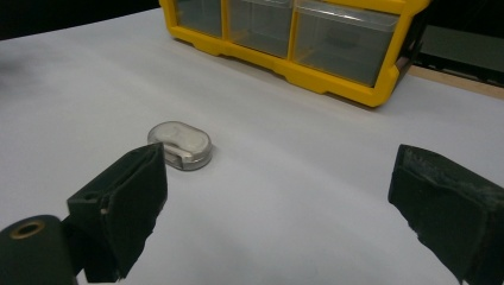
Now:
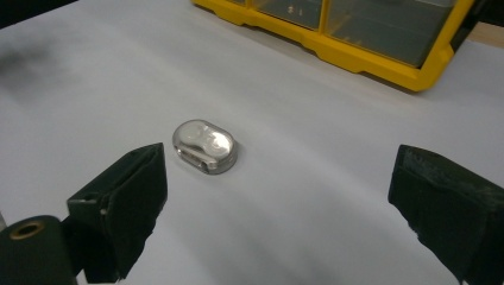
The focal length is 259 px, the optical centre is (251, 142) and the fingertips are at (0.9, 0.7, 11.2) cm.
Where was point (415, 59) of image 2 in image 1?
[369, 80]
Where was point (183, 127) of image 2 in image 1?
[159, 127]
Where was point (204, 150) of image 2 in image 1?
[179, 146]
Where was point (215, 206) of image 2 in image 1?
[189, 199]
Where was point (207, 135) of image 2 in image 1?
[183, 134]
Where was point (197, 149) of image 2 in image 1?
[173, 145]
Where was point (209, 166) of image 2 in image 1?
[184, 160]
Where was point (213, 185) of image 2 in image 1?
[188, 181]
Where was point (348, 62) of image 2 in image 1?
[314, 83]
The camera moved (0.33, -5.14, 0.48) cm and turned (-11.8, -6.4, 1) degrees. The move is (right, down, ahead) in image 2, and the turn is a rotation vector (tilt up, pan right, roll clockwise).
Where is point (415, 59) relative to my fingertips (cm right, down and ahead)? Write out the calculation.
Same point in image 1: (369, 80)
Lens distortion: small
Without the rotation = (369, 80) rotated by (11.8, 6.4, -1) degrees = (416, 11)
Parallax in y = 11 - 59 = -48 px
Pixels from centre = 11 - 142 = -131 px
Depth = (focal length * move down - pixels from centre * move ahead) / parallax = (259 * (-5.14) - (-131) * 0.48) / (-48) = (-1331.26 - (-62.88)) / (-48) = -1268.38 / (-48) = 26.4 cm
Right of the camera = (x - centre x) * depth / focal length = (415 - 251) * 26.4 / 259 = 16.7 cm
Down from the camera = (y - centre y) * depth / focal length = (59 - 142) * 26.4 / 259 = -8.5 cm
Offset = (right, down, depth) - fingertips = (16.7, -8.5, 26.4) - (0.9, 0.7, 11.2) = (15.8, -9.2, 15.2) cm
Between the fingers? no
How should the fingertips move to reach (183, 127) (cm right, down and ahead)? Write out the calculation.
Same point in image 1: (159, 127)
Lens distortion: small
Without the rotation = (159, 127) rotated by (11.8, 6.4, -1) degrees = (187, 75)
Parallax in y = 75 - 127 = -52 px
Pixels from centre = 75 - 142 = -67 px
Depth = (focal length * move down - pixels from centre * move ahead) / parallax = (259 * (-5.14) - (-67) * 0.48) / (-52) = (-1331.26 - (-32.16)) / (-52) = -1299.1 / (-52) = 25.0 cm
Right of the camera = (x - centre x) * depth / focal length = (183 - 251) * 25.0 / 259 = -6.6 cm
Down from the camera = (y - centre y) * depth / focal length = (127 - 142) * 25.0 / 259 = -1.4 cm
Offset = (right, down, depth) - fingertips = (-6.6, -1.4, 25.0) - (0.9, 0.7, 11.2) = (-7.5, -2.1, 13.8) cm
Between the fingers? no
